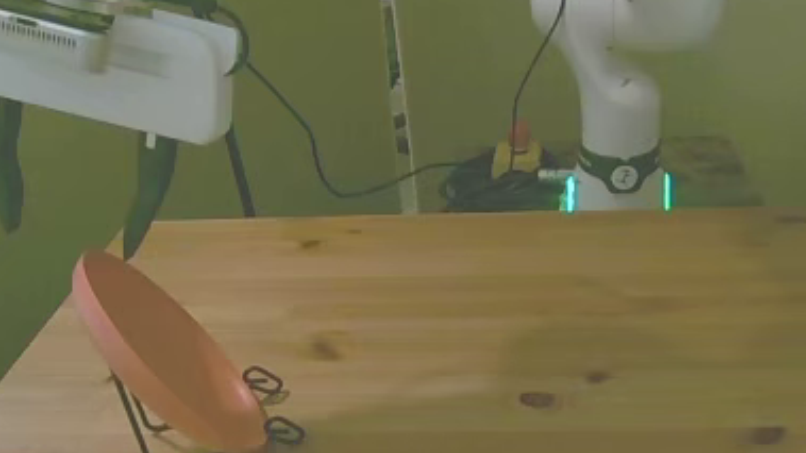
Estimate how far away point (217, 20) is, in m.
0.540
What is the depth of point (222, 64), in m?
0.548
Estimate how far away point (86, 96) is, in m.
0.546
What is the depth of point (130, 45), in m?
0.536
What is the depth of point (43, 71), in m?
0.542
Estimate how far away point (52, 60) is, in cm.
53.9
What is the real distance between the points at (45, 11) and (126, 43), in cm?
4.8
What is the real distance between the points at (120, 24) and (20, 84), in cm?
8.3
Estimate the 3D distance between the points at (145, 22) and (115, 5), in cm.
2.2
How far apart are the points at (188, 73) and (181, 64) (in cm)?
0.6
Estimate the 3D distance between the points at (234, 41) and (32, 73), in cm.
13.3
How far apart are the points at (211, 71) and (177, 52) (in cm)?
2.4
